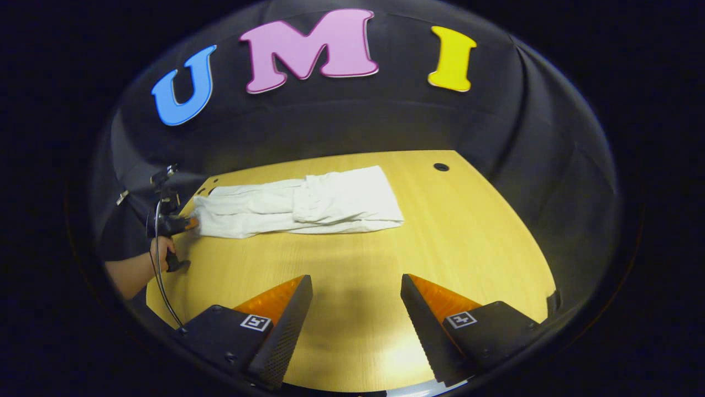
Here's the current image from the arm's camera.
**Question:** What is the depth value of the surface at 397,98 in millimetres? Roughly is fine.
**Answer:** 376

**Question:** What is the depth value of the surface at 230,246 in millimetres? Roughly is fine.
**Answer:** 290

**Question:** What is the depth value of the surface at 301,257 in millimetres? Roughly is fine.
**Answer:** 278

**Question:** What is the depth value of the surface at 313,133 in millimetres? Roughly is fine.
**Answer:** 433

